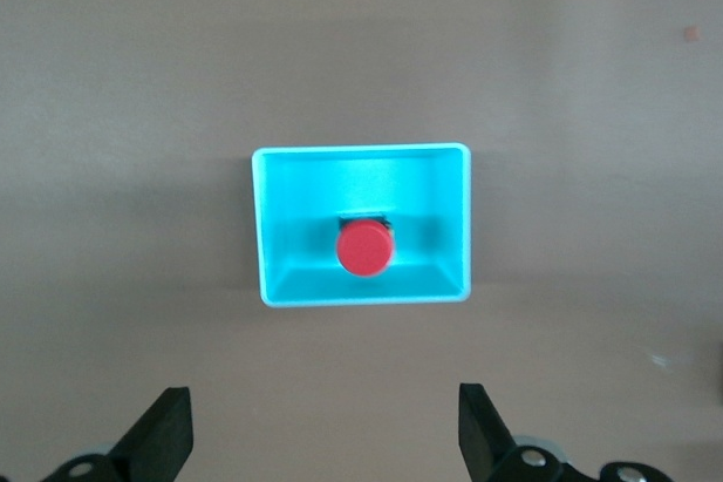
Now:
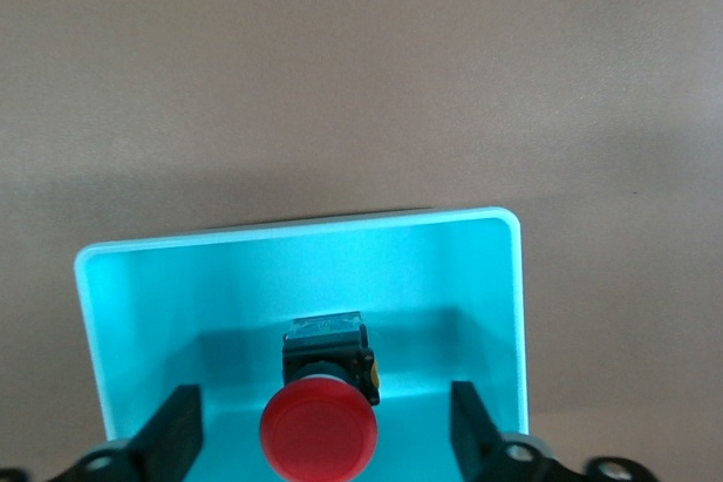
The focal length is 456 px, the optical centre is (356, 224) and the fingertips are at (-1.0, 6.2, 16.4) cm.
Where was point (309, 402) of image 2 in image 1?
[360, 228]
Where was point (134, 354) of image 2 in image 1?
[269, 215]
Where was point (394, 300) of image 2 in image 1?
[401, 208]
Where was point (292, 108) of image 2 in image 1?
[351, 90]
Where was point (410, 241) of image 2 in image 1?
[412, 172]
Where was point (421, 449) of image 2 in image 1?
[413, 283]
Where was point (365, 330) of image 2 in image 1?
[385, 216]
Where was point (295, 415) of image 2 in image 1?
[353, 235]
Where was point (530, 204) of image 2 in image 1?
[481, 154]
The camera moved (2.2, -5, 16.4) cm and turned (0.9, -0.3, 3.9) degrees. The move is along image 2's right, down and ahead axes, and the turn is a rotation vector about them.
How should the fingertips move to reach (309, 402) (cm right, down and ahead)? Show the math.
In image 1: (360, 228)
Lens distortion: small
With the camera's turn undone = (360, 228) rotated by (-0.9, 0.3, -3.9) degrees = (363, 235)
Parallax in y = 235 - 402 = -167 px
Pixels from centre = 235 - 224 = 11 px
Depth = (focal length * move down - pixels from centre * move ahead) / parallax = (456 * (-5) - 11 * 16.4) / (-167) = (-2280 - 180.4) / (-167) = -2460.4 / (-167) = 14.7 cm
Right of the camera = (x - centre x) * depth / focal length = (309 - 356) * 14.7 / 456 = -1.5 cm
Down from the camera = (y - centre y) * depth / focal length = (402 - 224) * 14.7 / 456 = 5.7 cm
From the fingertips = (right, down, depth) - fingertips = (-1.5, 5.7, 14.7) - (-1.0, 6.2, 16.4) = (-0.5, -0.5, -1.7) cm
Between the fingers? yes
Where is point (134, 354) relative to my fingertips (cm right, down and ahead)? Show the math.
In image 1: (269, 215)
Lens distortion: small
With the camera's turn undone = (269, 215) rotated by (-0.9, 0.3, -3.9) degrees = (271, 228)
Parallax in x = 271 - 134 = 137 px
Pixels from centre = 271 - 356 = -85 px
Depth = (focal length * move right - pixels from centre * move ahead) / parallax = (456 * 2.2 - (-85) * 16.4) / 137 = (1003.2 - (-1394)) / 137 = 2397.2 / 137 = 17.5 cm
Right of the camera = (x - centre x) * depth / focal length = (134 - 356) * 17.5 / 456 = -8.5 cm
Down from the camera = (y - centre y) * depth / focal length = (354 - 224) * 17.5 / 456 = 5.0 cm
From the fingertips = (right, down, depth) - fingertips = (-8.5, 5.0, 17.5) - (-1.0, 6.2, 16.4) = (-7.5, -1.2, 1.1) cm
Between the fingers? no
